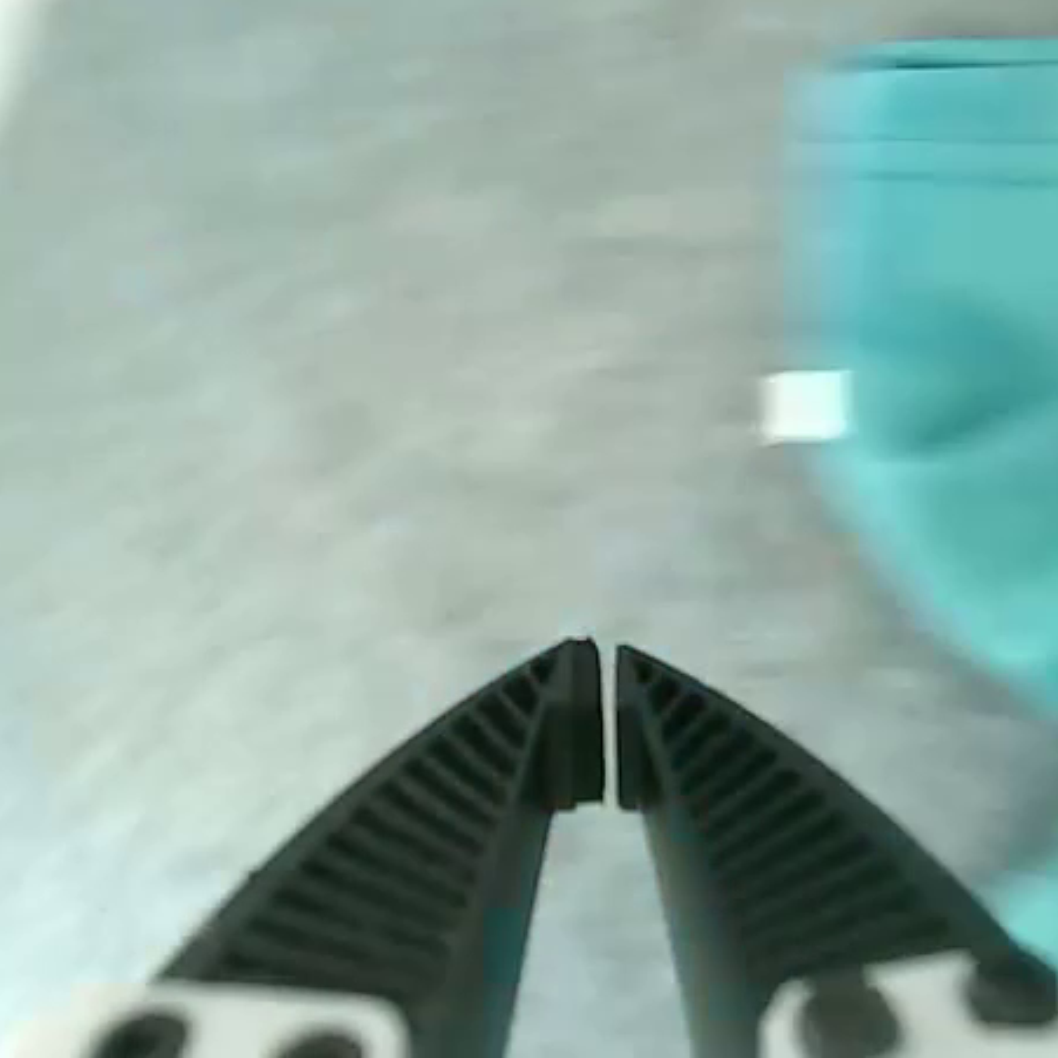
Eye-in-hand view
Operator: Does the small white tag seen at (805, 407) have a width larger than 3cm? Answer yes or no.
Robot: no
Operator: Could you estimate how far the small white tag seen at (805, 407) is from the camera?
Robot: Roughly 21.0cm.
